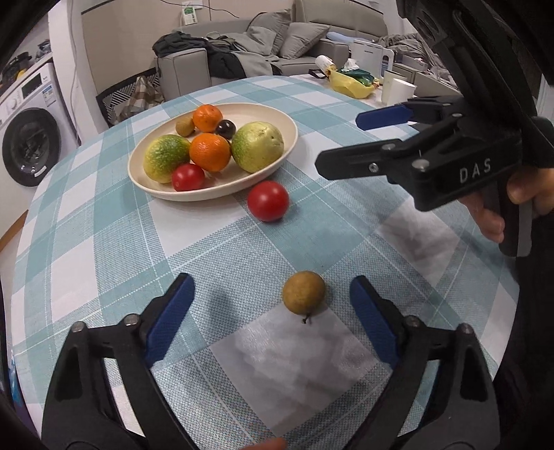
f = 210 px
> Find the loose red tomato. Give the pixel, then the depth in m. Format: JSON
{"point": [267, 201], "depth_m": 0.15}
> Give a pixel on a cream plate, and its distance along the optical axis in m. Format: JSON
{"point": [287, 119], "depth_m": 0.24}
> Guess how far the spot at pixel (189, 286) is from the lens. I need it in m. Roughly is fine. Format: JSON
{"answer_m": 0.10}
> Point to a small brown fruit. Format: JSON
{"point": [304, 293]}
